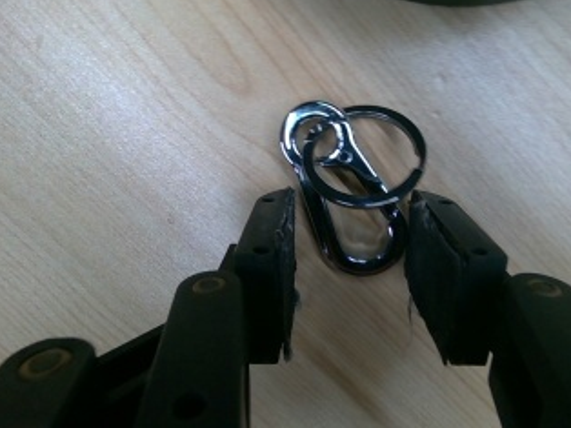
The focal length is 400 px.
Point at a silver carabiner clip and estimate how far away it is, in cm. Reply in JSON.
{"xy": [344, 157], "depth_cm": 10.5}
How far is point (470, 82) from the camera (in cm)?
10.4
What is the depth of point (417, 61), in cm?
10.3
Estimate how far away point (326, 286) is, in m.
0.114
